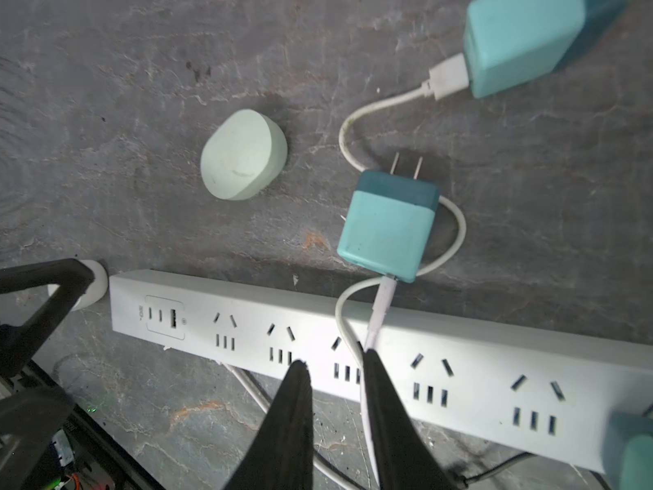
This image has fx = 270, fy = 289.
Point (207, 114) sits 238 millimeters from the camera.
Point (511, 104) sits 149 millimeters from the camera.
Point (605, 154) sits 132 millimeters from the camera.
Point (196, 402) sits 232 millimeters from the camera.
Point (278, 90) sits 210 millimeters from the camera.
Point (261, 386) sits 207 millimeters from the camera.
